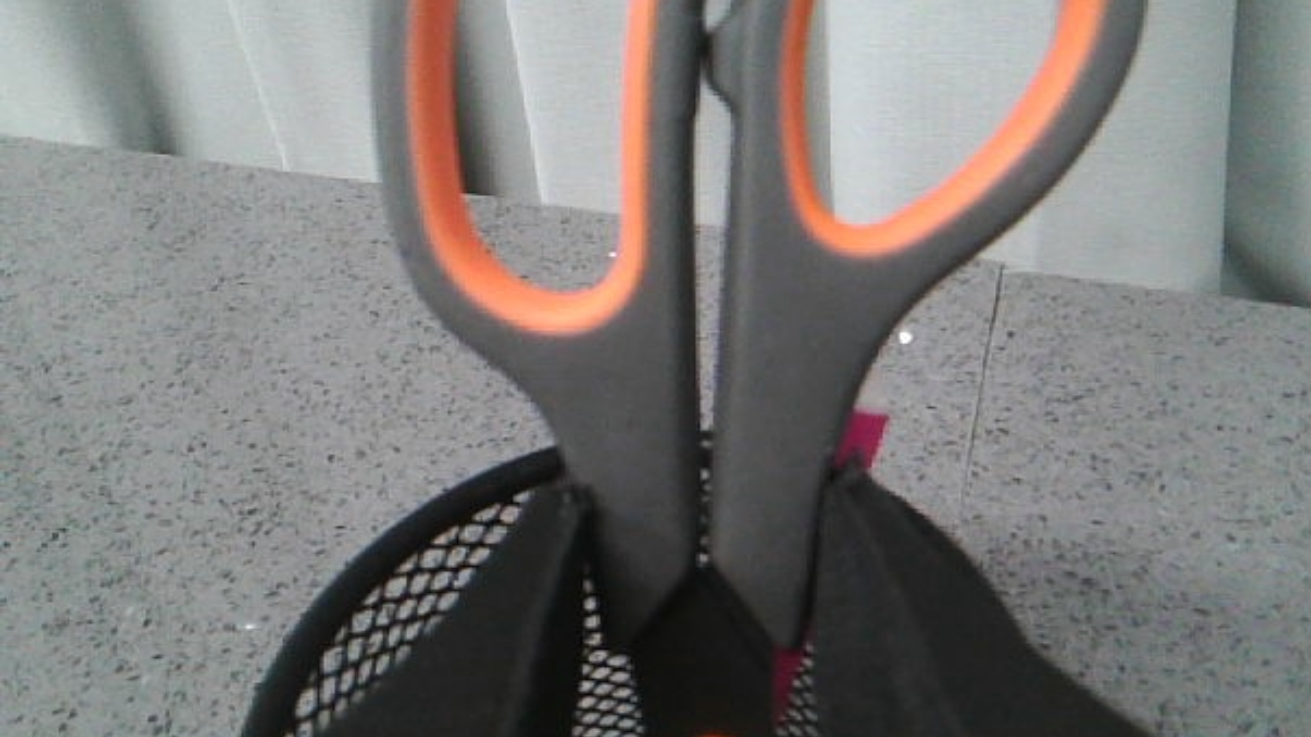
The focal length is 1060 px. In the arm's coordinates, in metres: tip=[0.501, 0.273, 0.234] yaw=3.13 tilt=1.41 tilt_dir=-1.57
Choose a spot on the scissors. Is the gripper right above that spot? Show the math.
Scissors: pixel (655, 318)
Going straight down, the gripper lands at: (709, 560)
Gap right in the image ≈ -0.003 m
Gap up in the image ≈ -0.003 m
Image right, in the arm's axes = (cos(yaw), sin(yaw)) = (cos(3.13), sin(3.13)) = (-1.000, 0.012)
Image up, in the arm's axes = (-sin(yaw), cos(yaw)) = (-0.012, -1.000)
Move = gap right · image right + gap up · image up = -0.003 · (-1.000, 0.012) + (-0.003) · (-0.012, -1.000) = (0.003, 0.003) m
Goal = tip + move = (0.501, 0.273) + (0.003, 0.003) = (0.504, 0.276) m
Length of the move = √(0.003² + 0.003²) = 0.004 m
Lined up (within 0.02 m)? 0.004 < 0.02, so yes
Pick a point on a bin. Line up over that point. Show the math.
Bin: pixel (307, 664)
Going straight down, the gripper lands at: (709, 560)
Gap right in the image ≈ -0.048 m
Gap up in the image ≈ -0.001 m
Image right, in the arm's axes = (cos(yaw), sin(yaw)) = (cos(3.13), sin(3.13)) = (-1.000, 0.012)
Image up, in the arm's axes = (-sin(yaw), cos(yaw)) = (-0.012, -1.000)
Move = gap right · image right + gap up · image up = -0.048 · (-1.000, 0.012) + (-0.001) · (-0.012, -1.000) = (0.048, 0.000) m
Goal = tip + move = (0.501, 0.273) + (0.048, 0.000) = (0.549, 0.273) m
Length of the move = √(0.048² + 0.000²) = 0.048 m
Already lined up (within 0.02 m)? 0.048 ≥ 0.02, so no
